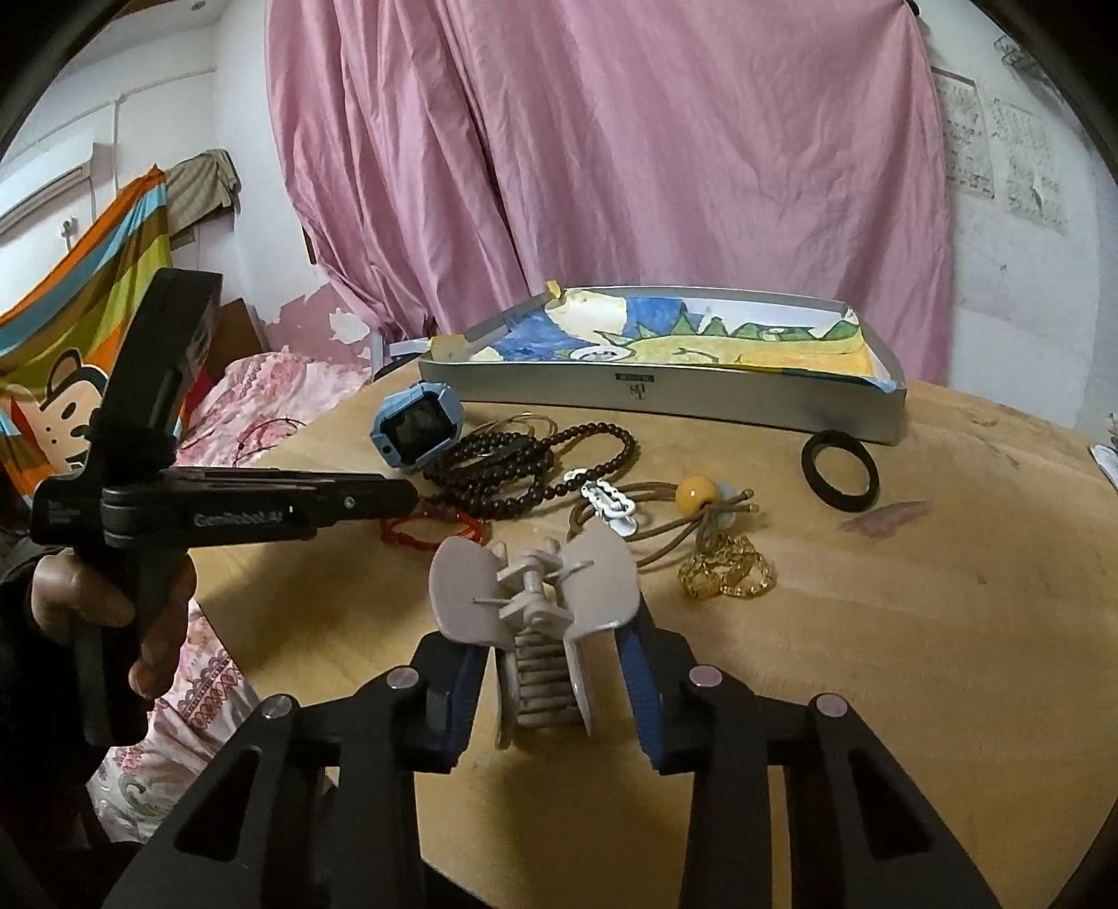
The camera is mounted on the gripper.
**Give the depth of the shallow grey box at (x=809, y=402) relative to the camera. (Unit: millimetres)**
About 202 mm

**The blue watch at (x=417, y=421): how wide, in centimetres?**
About 5.6 cm

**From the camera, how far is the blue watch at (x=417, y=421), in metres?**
About 0.240 m

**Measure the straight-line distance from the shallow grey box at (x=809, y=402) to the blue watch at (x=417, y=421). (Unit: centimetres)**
About 22.3 cm

